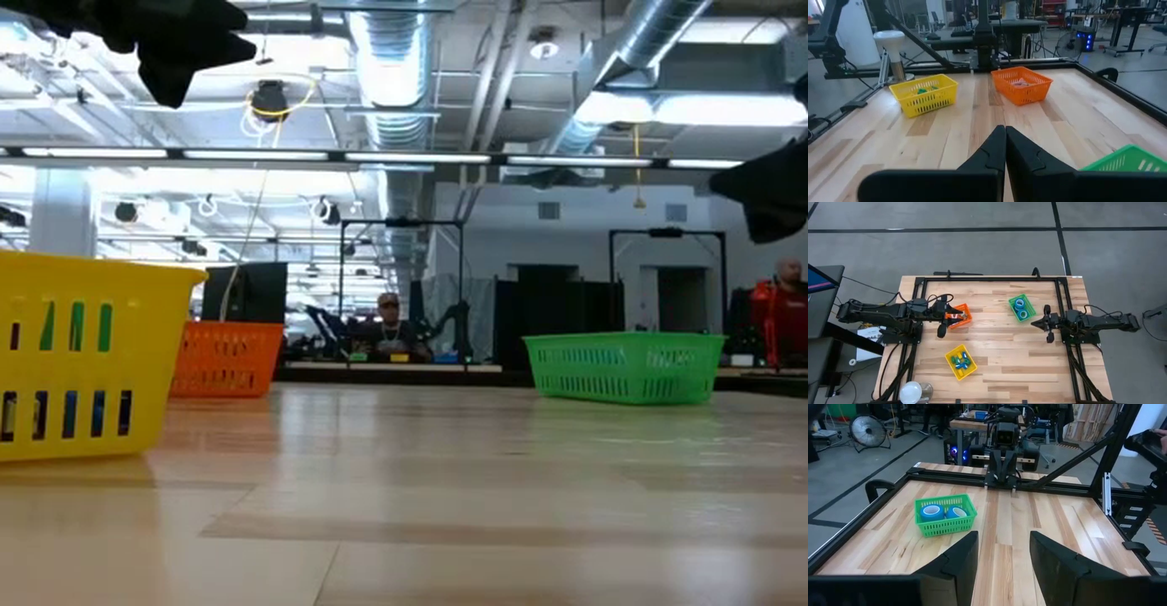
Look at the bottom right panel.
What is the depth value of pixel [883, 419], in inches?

Approximately 187.1 inches

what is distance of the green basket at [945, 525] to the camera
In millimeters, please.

Approximately 458 millimeters

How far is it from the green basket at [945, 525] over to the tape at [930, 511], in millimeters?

Approximately 62 millimeters

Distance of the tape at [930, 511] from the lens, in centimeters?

Approximately 48.1 centimeters

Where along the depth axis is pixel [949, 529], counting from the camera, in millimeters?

Approximately 473 millimeters

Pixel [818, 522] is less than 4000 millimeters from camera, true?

Yes

